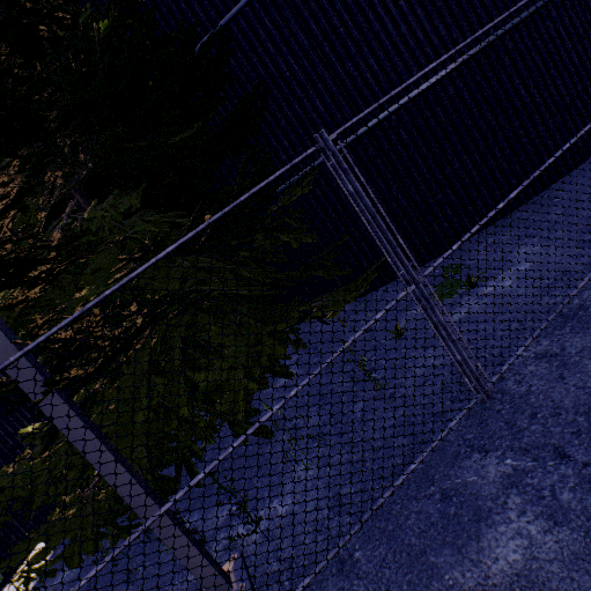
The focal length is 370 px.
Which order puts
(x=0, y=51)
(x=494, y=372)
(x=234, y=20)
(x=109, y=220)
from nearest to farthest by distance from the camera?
(x=0, y=51), (x=494, y=372), (x=109, y=220), (x=234, y=20)

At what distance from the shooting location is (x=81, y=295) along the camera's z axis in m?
4.36

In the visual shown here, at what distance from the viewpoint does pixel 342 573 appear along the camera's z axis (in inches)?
133

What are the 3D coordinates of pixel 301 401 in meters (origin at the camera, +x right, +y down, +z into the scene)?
(0.07, 1.71, 6.14)

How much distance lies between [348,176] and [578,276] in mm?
3421

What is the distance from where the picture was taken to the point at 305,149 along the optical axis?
7.24 metres

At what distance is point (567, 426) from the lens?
10.9 ft

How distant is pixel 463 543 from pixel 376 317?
1.82m

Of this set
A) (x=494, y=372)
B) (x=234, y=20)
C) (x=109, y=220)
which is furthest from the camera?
(x=234, y=20)

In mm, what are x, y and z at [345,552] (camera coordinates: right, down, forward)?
(432, 2302, 3523)

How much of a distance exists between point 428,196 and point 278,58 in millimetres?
3890

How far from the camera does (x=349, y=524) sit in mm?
3494

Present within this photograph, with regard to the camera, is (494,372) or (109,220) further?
(109,220)

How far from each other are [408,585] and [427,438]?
53.7 inches

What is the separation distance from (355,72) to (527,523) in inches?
271

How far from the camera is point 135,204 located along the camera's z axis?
5298 millimetres

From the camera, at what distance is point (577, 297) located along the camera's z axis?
450 cm

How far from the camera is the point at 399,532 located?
3387 millimetres

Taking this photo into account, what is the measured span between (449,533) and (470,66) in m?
7.31

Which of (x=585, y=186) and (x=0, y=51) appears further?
(x=585, y=186)

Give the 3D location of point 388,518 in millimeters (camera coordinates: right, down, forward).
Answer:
(824, 2014, 3557)

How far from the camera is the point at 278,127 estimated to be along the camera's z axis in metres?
7.14

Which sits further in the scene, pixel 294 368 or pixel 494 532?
pixel 294 368
